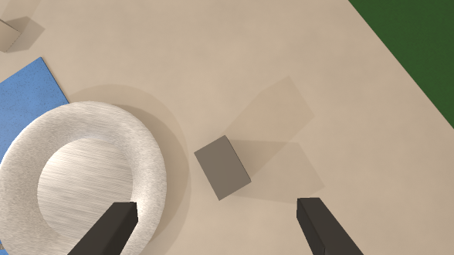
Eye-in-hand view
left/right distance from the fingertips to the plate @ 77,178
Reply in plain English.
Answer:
17.2 cm to the left, approximately.
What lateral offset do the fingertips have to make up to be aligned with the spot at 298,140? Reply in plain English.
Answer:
9.0 cm to the right or so.
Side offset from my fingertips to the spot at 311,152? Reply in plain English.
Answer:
Maybe 10.4 cm to the right.
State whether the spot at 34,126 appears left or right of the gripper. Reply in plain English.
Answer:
The answer is left.
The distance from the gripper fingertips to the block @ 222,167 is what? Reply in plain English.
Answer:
13.6 cm, roughly.
